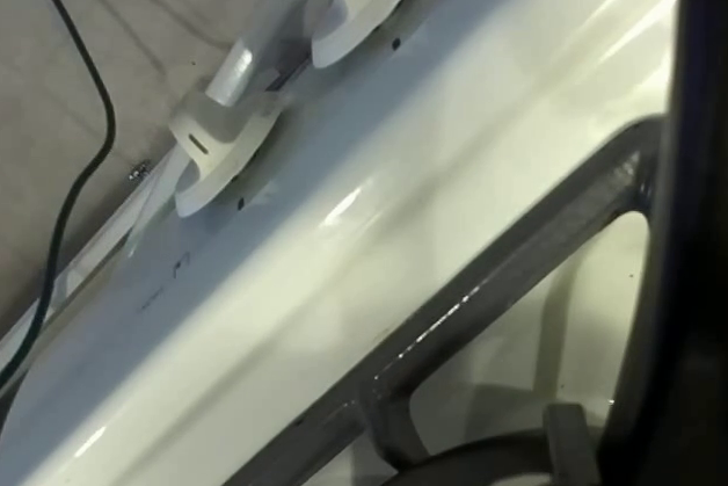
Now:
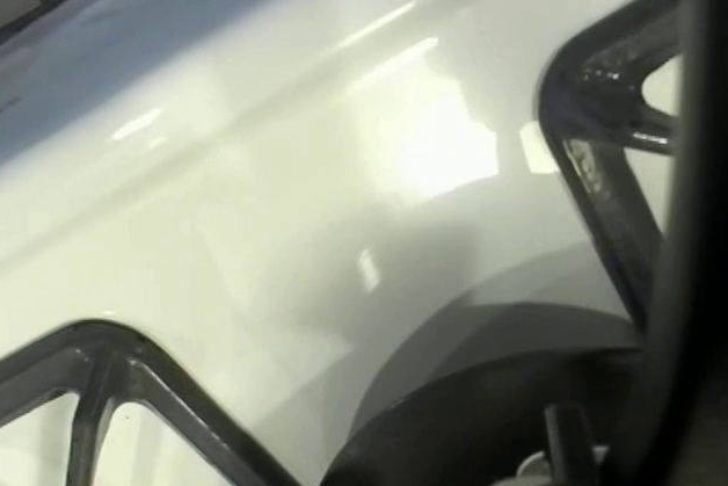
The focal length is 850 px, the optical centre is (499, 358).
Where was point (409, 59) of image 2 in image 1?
out of view
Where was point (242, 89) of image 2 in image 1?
out of view
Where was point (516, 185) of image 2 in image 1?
out of view
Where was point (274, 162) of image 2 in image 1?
out of view
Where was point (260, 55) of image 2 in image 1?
out of view
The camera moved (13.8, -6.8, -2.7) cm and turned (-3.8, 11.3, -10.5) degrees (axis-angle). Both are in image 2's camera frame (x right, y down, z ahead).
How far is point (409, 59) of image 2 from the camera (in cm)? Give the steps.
Match in image 1: out of view, so can't triangulate
Depth ≈ 23.3 cm
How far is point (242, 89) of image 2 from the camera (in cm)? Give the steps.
Match in image 1: out of view, so can't triangulate
Depth ≈ 23.1 cm
